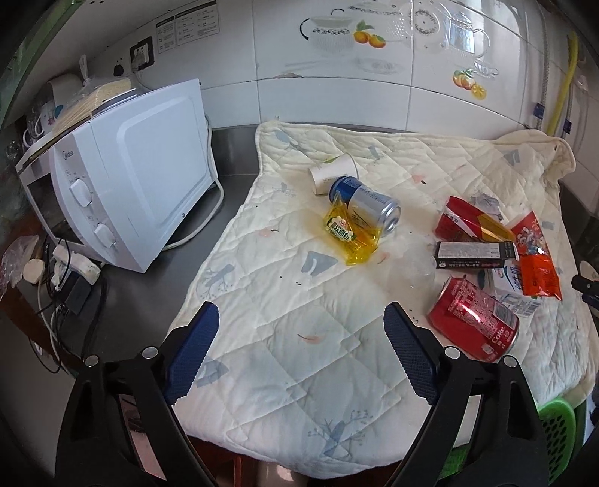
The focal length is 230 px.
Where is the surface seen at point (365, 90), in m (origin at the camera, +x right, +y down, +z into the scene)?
(0.131, -0.312, 0.388)

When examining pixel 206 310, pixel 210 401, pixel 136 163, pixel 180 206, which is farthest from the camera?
pixel 180 206

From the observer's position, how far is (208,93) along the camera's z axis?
41.9cm

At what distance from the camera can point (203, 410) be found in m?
0.171

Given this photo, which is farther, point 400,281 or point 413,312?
point 400,281

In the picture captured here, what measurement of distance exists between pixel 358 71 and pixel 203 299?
19.29 inches

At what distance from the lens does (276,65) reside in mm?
372

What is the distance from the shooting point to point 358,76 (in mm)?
369

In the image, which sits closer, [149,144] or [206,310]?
[206,310]

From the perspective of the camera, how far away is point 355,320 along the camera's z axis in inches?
9.75

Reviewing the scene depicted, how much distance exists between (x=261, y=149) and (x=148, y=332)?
41.5 centimetres

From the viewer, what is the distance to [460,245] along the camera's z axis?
0.918 feet

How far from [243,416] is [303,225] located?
285 millimetres

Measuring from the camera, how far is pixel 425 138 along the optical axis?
40.3 cm

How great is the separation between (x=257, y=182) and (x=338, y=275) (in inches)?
11.43

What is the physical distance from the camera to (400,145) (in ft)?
1.387

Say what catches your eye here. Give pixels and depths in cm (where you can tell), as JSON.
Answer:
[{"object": "white microwave", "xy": [127, 184], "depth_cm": 23.9}, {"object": "yellow wrapper", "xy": [346, 234], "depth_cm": 29.9}, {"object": "power strip", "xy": [75, 264]}, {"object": "green basket", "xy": [558, 427]}, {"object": "quilted cream mat", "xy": [285, 337], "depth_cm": 23.6}, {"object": "red Coke can", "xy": [474, 318], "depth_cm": 17.5}]

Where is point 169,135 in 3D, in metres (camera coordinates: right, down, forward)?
(-0.217, -0.173, 0.303)
